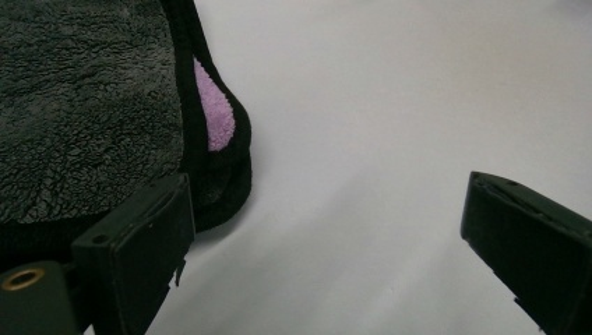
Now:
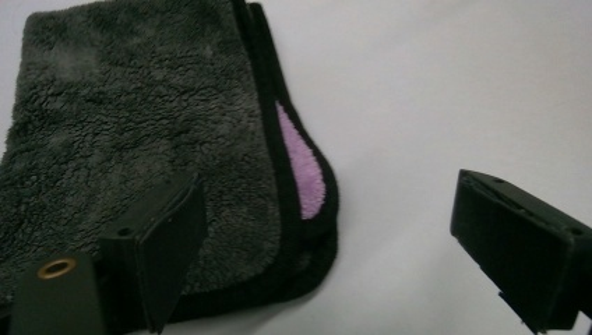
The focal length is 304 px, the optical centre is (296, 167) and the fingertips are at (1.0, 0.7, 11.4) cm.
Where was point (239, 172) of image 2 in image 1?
[143, 105]
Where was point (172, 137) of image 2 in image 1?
[75, 81]
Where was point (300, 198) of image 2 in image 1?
[209, 132]
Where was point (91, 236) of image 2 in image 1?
out of view
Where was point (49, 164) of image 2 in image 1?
out of view
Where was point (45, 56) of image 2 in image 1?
out of view
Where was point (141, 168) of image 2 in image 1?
[35, 108]
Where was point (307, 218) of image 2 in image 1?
[215, 149]
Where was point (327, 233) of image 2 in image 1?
[238, 165]
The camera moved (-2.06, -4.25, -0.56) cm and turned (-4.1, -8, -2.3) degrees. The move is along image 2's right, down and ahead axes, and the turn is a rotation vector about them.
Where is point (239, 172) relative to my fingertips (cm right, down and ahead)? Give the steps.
Same point in image 1: (143, 105)
Lens distortion: small
Corrected for the turn = (143, 105) rotated by (4.1, 8, 2.3) degrees = (194, 81)
Shift in y = 81 - 172 = -91 px
Pixels from centre = 81 - 167 = -86 px
Depth = (focal length * move down - pixels from centre * move ahead) / shift = (304 * (-4.25) - (-86) * (-0.56)) / (-91) = (-1292 - 48.16) / (-91) = -1340.16 / (-91) = 14.7 cm
Right of the camera = (x - centre x) * depth / focal length = (239 - 296) * 14.7 / 304 = -2.8 cm
Down from the camera = (y - centre y) * depth / focal length = (172 - 167) * 14.7 / 304 = 0.2 cm
From the fingertips = (right, down, depth) - fingertips = (-2.8, 0.2, 14.7) - (1.0, 0.7, 11.4) = (-3.8, -0.5, 3.3) cm
Would the fingertips close on that exact spot? no
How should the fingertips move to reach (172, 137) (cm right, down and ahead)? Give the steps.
Same point in image 1: (75, 81)
Lens distortion: small
Corrected for the turn = (75, 81) rotated by (4.1, 8, 2.3) degrees = (134, 58)
Shift in y = 58 - 137 = -79 px
Pixels from centre = 58 - 167 = -109 px
Depth = (focal length * move down - pixels from centre * move ahead) / shift = (304 * (-4.25) - (-109) * (-0.56)) / (-79) = (-1292 - 61.04) / (-79) = -1353.04 / (-79) = 17.1 cm
Right of the camera = (x - centre x) * depth / focal length = (172 - 296) * 17.1 / 304 = -7.0 cm
Down from the camera = (y - centre y) * depth / focal length = (137 - 167) * 17.1 / 304 = -1.7 cm
From the fingertips = (right, down, depth) - fingertips = (-7.0, -1.7, 17.1) - (1.0, 0.7, 11.4) = (-8.0, -2.4, 5.7) cm
Would the fingertips close on that exact spot? no
